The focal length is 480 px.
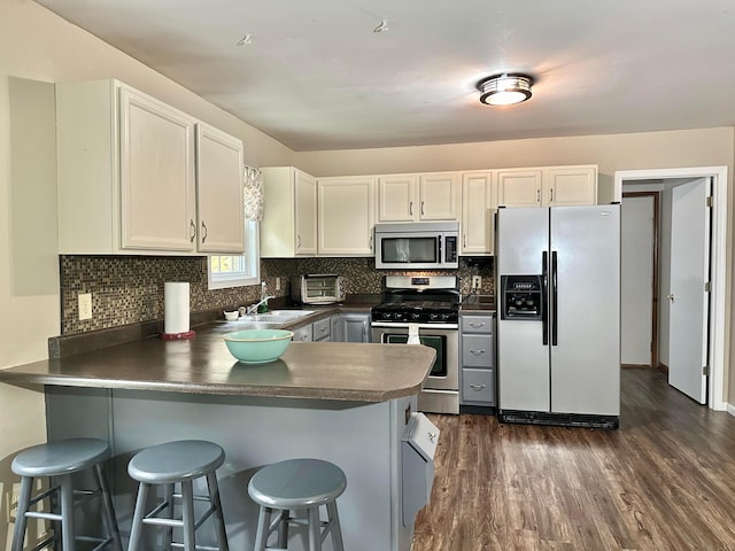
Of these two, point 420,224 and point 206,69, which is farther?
point 420,224

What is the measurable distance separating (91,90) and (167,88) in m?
0.93

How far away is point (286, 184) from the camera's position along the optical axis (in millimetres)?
4113

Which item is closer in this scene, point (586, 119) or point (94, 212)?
point (94, 212)

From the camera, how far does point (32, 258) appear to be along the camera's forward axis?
6.59 ft

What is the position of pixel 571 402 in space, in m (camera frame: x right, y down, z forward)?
(1.61, 1.00, 3.79)

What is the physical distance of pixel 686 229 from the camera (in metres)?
4.57

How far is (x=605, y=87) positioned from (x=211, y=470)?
310cm

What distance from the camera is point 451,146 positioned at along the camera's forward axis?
15.3 ft

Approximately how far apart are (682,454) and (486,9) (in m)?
3.10

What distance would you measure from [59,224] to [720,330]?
4932 millimetres

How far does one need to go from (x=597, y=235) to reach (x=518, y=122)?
1.10 meters

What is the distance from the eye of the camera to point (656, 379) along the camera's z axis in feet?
17.2

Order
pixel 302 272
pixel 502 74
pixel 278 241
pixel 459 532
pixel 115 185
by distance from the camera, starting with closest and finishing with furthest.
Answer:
pixel 115 185
pixel 459 532
pixel 502 74
pixel 278 241
pixel 302 272

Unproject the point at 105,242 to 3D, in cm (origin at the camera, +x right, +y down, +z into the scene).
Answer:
(-111, -14, 203)

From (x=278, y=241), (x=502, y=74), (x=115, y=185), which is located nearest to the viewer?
(x=115, y=185)

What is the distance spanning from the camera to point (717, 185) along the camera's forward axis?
13.6 feet

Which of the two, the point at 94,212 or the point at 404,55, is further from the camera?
the point at 404,55

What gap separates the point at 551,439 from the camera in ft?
11.7

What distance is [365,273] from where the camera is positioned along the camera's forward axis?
491 centimetres

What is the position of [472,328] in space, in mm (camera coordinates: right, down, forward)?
(891, 453, 4074)

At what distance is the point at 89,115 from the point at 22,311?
86 cm

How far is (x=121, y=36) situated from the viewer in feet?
7.61
